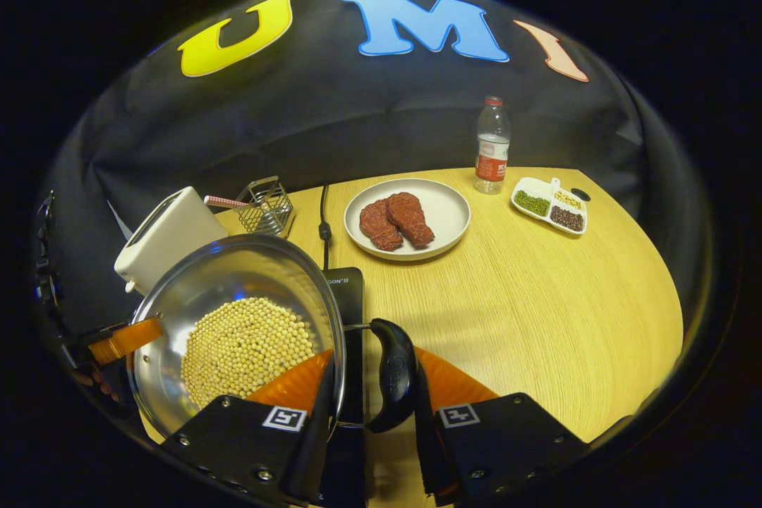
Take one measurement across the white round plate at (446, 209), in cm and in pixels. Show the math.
Physical size: about 20.7 cm
Opposite edges: (344, 219), (470, 219)
Apparent size = 470 - 344 = 126 px
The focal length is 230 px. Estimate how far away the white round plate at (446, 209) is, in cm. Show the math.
Distance = focal length * physical size / apparent size = 230 * 20.7 / 126 = 37.8 cm
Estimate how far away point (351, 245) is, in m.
0.366
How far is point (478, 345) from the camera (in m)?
0.219
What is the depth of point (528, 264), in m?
0.271
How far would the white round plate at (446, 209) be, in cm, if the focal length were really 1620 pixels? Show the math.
Distance = focal length * physical size / apparent size = 1620 * 20.7 / 126 = 266.1 cm
